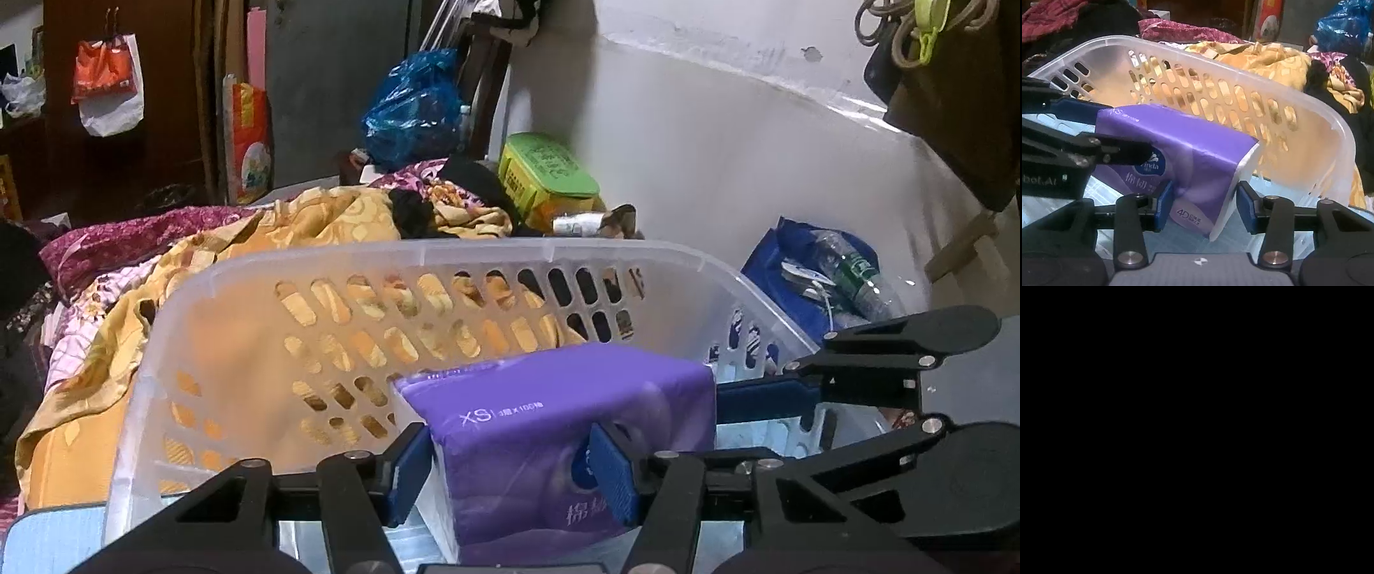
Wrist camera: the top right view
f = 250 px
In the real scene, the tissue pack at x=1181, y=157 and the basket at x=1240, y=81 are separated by 10 cm, point to point.
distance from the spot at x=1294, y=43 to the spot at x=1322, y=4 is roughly 51 cm
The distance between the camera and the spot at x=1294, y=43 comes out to 221 cm.
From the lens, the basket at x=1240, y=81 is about 21 cm away.
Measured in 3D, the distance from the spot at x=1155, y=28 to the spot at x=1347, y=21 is 100 cm.
